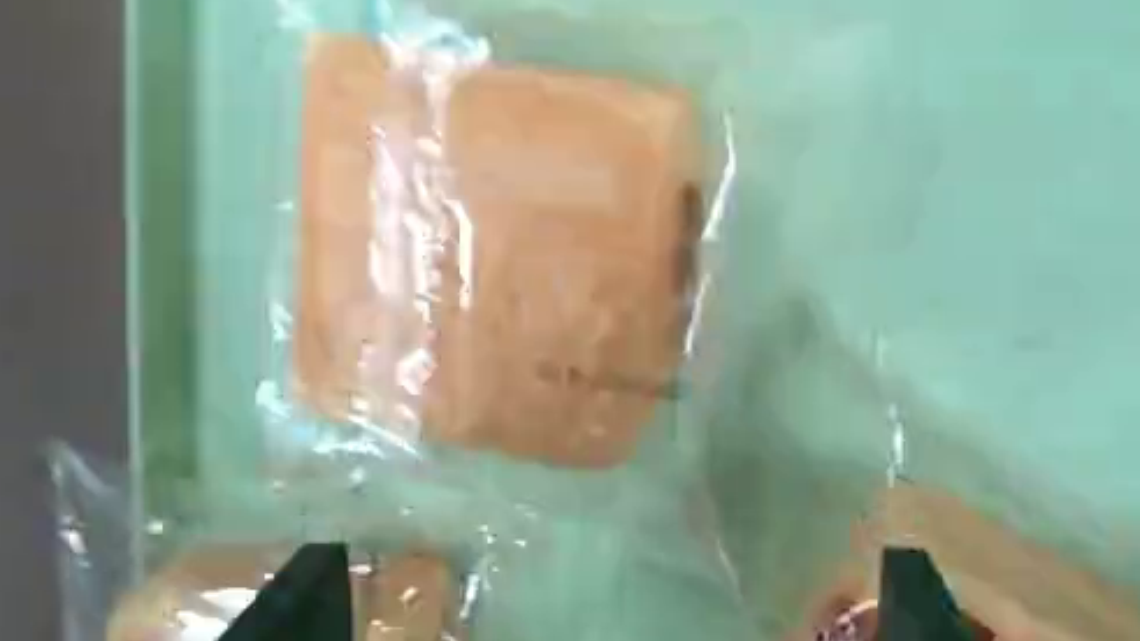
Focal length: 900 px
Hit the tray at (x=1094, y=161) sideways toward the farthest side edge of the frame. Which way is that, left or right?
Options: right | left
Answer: left
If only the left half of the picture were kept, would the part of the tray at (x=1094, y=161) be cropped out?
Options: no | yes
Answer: yes
